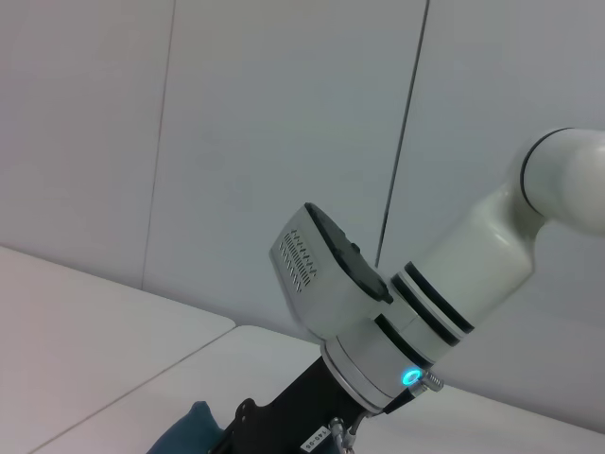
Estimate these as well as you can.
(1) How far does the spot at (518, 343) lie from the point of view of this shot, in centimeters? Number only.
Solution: 79.4
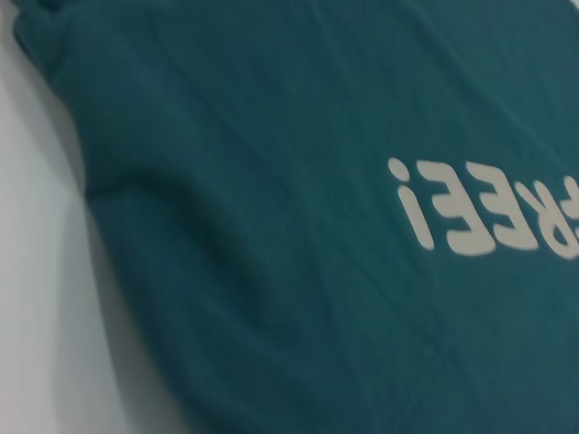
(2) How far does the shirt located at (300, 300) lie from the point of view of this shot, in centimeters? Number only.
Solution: 23.9
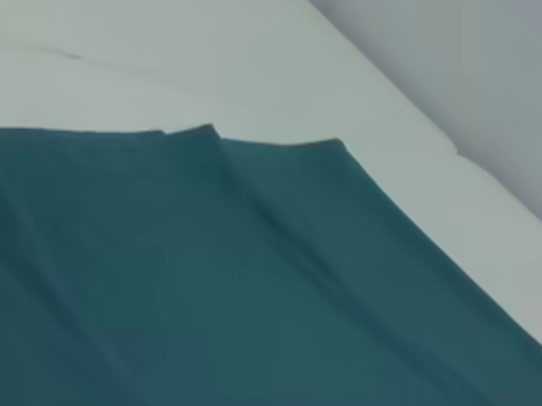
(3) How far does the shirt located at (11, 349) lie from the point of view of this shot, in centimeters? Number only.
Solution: 36.3
